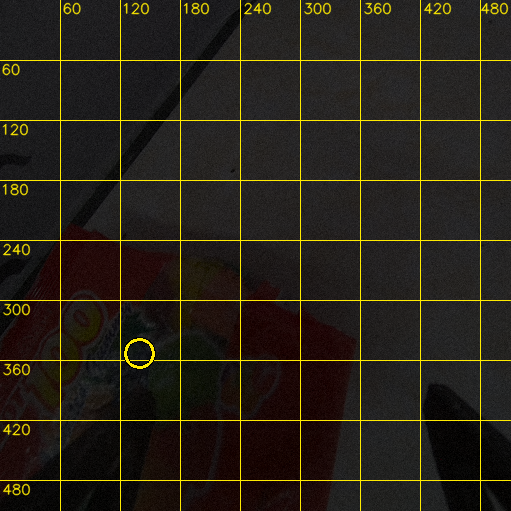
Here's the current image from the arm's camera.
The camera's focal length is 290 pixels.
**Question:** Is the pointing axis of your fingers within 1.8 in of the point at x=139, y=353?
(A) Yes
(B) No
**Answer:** B

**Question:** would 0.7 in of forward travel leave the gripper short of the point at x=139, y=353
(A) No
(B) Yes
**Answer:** B

